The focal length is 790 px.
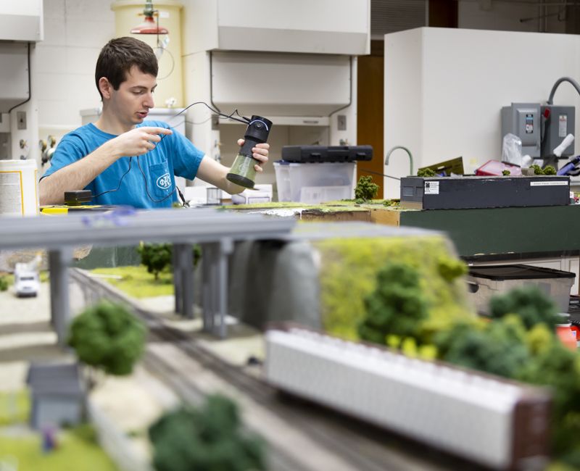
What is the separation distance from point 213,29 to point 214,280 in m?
3.98

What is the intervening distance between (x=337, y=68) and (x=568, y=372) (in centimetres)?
489

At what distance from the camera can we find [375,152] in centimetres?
852

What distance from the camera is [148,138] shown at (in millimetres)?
3074

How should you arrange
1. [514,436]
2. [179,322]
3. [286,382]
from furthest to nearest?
1. [179,322]
2. [286,382]
3. [514,436]

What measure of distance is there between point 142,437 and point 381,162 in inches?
291

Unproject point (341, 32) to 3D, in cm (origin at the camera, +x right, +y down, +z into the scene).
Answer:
(36, -143, 558)

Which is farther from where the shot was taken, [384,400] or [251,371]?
[251,371]

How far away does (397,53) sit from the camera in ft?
21.3

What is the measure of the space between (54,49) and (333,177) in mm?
2717

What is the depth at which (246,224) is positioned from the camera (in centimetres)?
153

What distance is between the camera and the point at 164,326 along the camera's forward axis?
1.67 metres

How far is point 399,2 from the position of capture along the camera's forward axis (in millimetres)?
8633

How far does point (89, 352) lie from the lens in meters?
1.26

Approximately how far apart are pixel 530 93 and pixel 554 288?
131 inches

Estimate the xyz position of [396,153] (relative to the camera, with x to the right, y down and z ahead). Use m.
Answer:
(0.89, -0.69, 6.61)

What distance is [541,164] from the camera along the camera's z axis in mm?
6418

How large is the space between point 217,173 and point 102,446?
2.64 metres

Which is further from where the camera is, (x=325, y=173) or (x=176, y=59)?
(x=176, y=59)

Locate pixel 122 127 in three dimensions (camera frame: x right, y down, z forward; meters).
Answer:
(-0.73, -0.47, 3.45)

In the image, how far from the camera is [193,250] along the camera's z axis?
6.00 ft

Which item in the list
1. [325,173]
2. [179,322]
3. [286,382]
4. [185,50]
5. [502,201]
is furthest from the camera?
[185,50]

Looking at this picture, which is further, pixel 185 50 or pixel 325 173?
pixel 185 50
